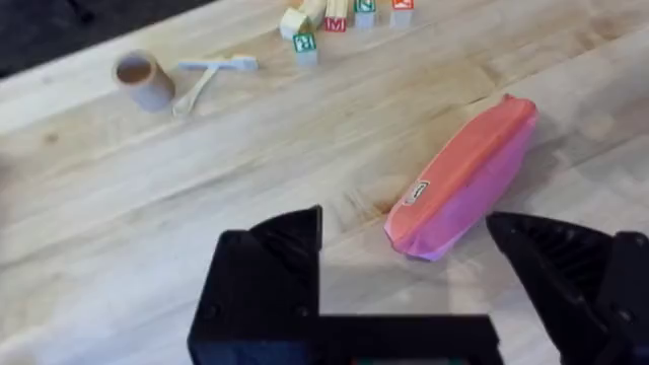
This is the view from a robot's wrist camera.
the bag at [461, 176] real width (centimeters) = 8
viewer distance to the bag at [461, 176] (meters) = 0.39
